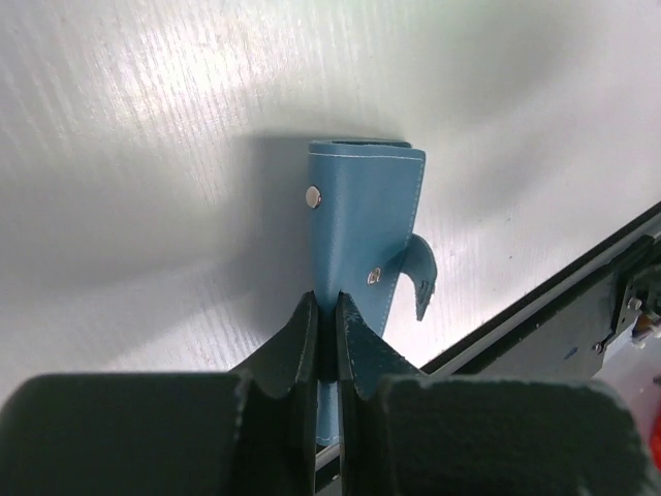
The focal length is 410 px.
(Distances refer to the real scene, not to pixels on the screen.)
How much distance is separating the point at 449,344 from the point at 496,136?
0.415 feet

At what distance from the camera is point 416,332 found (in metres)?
0.23

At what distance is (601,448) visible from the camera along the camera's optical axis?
30 millimetres

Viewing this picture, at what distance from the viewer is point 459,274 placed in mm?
232

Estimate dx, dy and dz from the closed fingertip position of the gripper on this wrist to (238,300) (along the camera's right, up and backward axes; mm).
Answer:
(-33, 1, -11)

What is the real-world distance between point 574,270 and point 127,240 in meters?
0.32

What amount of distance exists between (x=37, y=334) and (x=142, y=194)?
54mm

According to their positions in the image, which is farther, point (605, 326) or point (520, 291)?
point (605, 326)

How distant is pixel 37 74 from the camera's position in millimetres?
103

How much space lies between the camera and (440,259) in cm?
21.7

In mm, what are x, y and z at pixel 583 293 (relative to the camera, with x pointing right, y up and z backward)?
(210, -29, -328)

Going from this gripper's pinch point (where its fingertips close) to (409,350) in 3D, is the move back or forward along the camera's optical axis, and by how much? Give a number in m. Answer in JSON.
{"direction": "forward", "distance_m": 0.084}

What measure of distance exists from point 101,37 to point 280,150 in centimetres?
6.2

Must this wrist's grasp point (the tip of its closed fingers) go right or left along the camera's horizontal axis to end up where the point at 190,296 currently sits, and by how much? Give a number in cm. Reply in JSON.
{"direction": "left", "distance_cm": 4.8}

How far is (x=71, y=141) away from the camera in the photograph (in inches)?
4.43

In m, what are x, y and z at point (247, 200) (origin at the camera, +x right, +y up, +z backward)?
(-0.029, 0.021, -0.147)

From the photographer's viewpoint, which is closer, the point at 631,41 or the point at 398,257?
the point at 398,257

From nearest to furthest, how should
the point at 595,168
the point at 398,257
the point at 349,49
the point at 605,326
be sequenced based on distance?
the point at 349,49, the point at 398,257, the point at 595,168, the point at 605,326

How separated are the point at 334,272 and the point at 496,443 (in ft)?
0.36

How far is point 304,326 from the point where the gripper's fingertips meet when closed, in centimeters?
4.0

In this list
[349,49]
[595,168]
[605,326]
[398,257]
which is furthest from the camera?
[605,326]

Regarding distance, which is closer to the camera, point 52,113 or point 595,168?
point 52,113

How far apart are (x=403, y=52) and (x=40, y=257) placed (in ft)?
0.48

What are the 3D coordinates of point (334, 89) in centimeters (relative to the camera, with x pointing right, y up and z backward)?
(0.3, 6.2, -14.9)

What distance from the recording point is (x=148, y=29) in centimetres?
11.2

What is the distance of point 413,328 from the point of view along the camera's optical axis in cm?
22.7

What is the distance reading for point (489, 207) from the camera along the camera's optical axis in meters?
0.22
